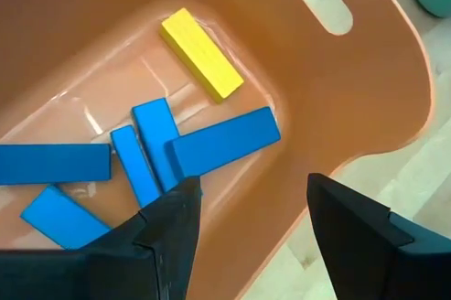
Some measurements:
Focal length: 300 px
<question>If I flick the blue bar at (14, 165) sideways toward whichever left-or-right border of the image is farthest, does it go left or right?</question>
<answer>Right</answer>
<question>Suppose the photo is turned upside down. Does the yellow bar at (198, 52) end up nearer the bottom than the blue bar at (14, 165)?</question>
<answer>Yes</answer>
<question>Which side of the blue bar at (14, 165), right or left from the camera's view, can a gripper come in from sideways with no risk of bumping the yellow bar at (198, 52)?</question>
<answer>Left</answer>
